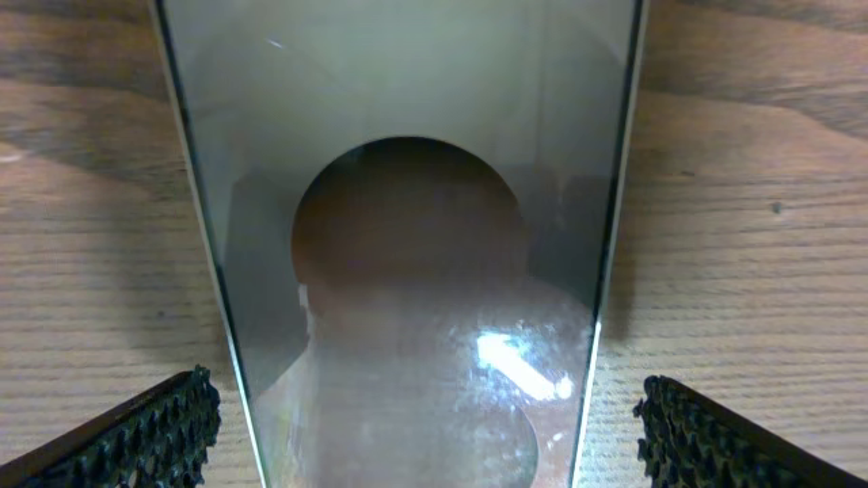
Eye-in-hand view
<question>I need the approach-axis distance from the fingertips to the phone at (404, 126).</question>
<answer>Approximately 6 mm.</answer>
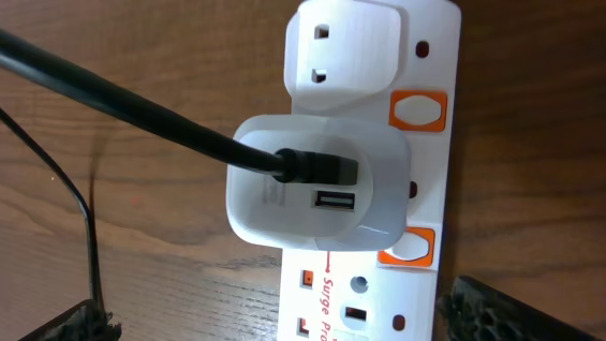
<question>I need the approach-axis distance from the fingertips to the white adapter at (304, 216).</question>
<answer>Approximately 35 mm.</answer>
